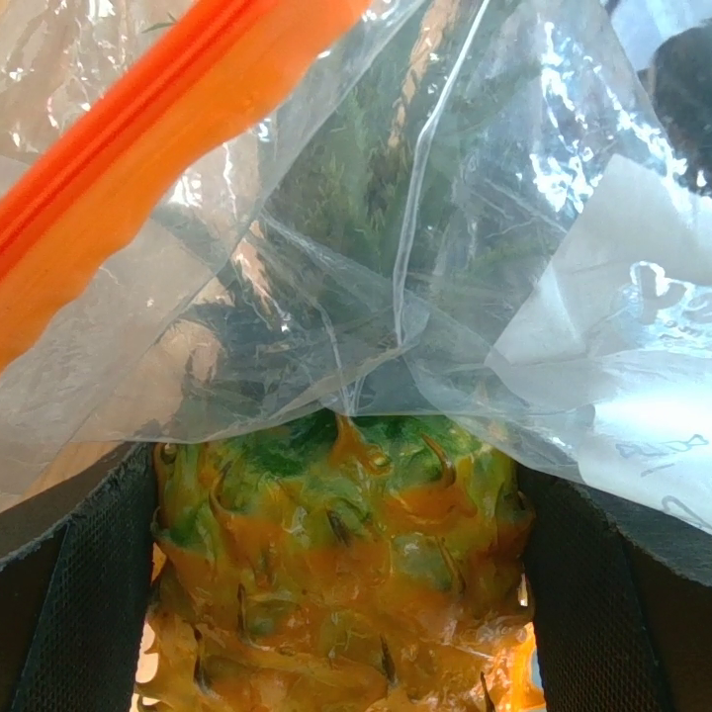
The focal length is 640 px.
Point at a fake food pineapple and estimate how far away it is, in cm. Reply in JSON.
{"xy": [341, 537], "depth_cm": 10.1}
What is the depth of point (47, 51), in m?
0.168
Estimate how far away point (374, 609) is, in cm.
10.0
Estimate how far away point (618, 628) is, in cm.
8.6
